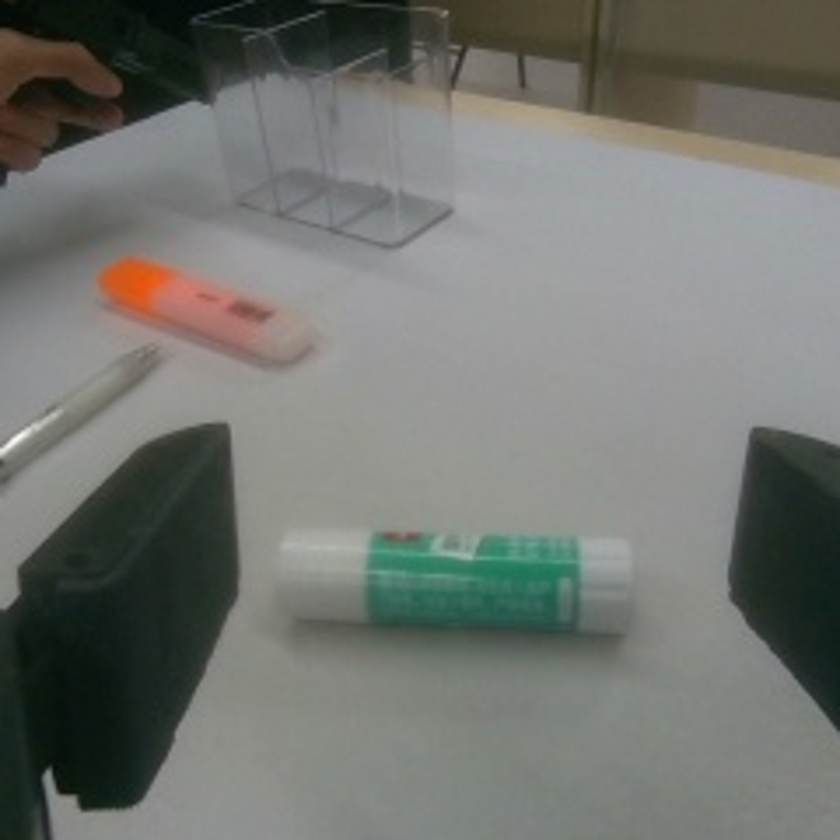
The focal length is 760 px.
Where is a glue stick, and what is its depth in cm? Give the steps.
Position in the image: (358, 575)
Endpoints: (277, 575), (631, 586)
Span in pixels = √((631 - 277)² + (586 - 575)²) = 354 px
Actual span ≈ 9.4 cm
Depth = focal length · actual span / span in pixels = 760 · 9.4 / 354 = 20.2 cm
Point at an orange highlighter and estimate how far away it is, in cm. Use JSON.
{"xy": [145, 288], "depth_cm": 35.5}
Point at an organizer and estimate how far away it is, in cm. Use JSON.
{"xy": [327, 71], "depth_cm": 38.5}
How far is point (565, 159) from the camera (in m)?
0.474
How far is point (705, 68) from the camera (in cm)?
161.2
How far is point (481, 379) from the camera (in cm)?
30.5
